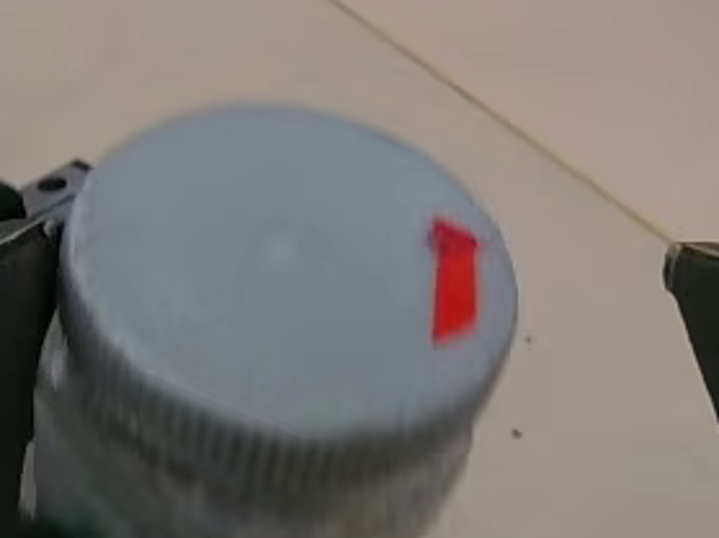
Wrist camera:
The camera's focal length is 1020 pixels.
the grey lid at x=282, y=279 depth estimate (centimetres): 9.8
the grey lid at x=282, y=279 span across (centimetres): 4.4
